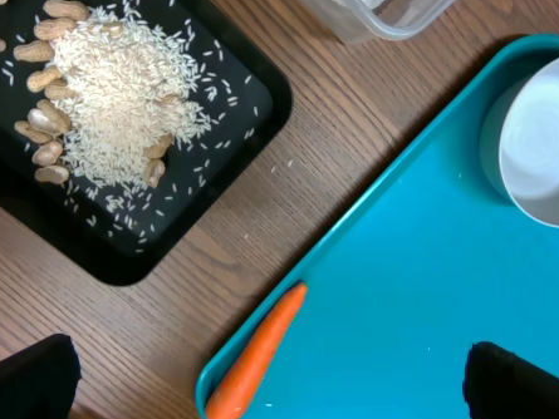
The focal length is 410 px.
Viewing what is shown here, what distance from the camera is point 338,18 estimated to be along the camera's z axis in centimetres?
28.0

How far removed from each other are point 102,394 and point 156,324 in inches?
3.21

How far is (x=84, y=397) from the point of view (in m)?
0.34

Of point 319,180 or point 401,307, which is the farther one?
point 401,307

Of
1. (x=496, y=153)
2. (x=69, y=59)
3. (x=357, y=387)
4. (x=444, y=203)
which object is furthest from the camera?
(x=357, y=387)

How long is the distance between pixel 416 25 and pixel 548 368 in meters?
0.34

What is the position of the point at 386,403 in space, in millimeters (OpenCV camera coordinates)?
(96, 175, 367)

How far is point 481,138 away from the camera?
0.32 m

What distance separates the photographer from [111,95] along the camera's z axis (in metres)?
0.28

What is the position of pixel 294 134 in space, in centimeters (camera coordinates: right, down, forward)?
(1.1, -5.6, 30.8)

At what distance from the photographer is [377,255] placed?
0.33 meters

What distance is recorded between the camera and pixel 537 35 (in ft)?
0.96

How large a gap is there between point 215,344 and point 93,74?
22.8cm

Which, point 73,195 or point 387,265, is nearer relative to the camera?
point 73,195

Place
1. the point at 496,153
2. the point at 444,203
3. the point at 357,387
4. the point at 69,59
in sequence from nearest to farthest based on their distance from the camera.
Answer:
the point at 69,59
the point at 496,153
the point at 444,203
the point at 357,387

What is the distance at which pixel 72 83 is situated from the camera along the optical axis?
0.898 ft

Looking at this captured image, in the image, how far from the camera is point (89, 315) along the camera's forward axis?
1.065 feet

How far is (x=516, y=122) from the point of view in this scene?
314 mm

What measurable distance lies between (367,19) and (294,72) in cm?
9.0

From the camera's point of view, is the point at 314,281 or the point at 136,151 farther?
the point at 314,281

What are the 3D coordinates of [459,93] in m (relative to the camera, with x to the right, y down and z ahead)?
(0.137, -0.089, 0.313)

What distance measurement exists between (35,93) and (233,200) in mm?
157

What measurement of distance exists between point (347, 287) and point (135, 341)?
0.18m
